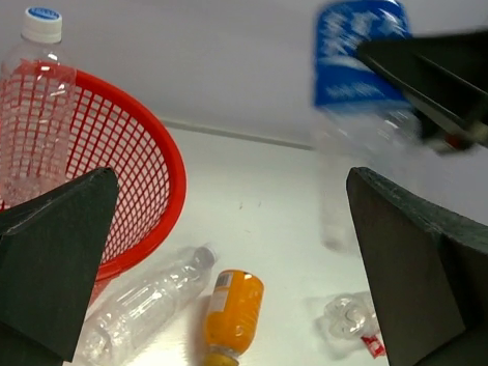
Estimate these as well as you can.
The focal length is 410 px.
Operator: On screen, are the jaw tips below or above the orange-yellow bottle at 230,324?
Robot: above
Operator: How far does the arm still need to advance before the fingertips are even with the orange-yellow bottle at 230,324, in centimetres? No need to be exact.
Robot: approximately 4 cm
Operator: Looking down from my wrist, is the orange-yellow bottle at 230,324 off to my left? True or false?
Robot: true
